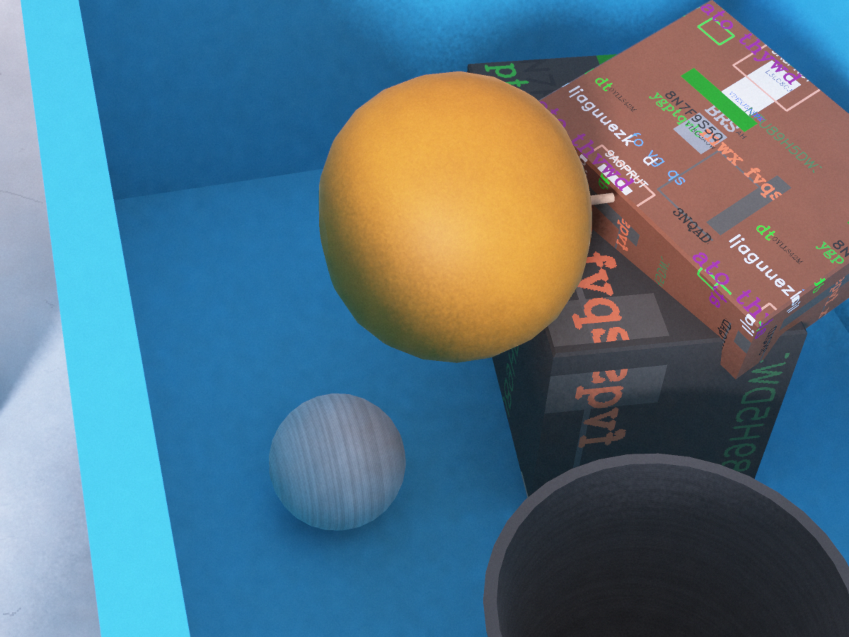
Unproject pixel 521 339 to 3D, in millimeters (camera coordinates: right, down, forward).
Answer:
(25, 5, 347)

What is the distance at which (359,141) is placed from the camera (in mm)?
334

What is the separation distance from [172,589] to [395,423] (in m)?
0.24

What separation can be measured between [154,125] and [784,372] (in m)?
0.23

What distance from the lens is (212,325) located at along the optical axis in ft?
1.51

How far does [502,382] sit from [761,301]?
0.348 ft

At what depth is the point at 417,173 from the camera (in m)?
0.32

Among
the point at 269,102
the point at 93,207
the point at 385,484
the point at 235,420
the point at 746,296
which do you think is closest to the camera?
the point at 93,207

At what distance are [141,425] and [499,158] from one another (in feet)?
0.44

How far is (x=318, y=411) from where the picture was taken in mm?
387

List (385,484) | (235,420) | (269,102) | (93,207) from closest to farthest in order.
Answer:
(93,207) → (385,484) → (235,420) → (269,102)

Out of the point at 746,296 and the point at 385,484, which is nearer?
the point at 746,296

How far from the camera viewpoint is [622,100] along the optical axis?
1.274ft

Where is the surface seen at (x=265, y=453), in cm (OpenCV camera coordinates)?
(-4.9, 4.2, 42.4)

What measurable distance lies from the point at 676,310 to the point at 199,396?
0.16m

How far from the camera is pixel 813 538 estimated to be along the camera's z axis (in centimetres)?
31.9

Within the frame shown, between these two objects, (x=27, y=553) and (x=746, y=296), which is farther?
(x=27, y=553)

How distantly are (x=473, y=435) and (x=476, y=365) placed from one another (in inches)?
1.16

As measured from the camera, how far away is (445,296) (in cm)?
32.6

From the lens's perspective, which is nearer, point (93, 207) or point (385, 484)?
point (93, 207)

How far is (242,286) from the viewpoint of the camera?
18.59 inches

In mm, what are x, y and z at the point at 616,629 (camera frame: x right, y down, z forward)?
(52, 84, 368)

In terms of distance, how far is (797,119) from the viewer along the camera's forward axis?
1.267 ft
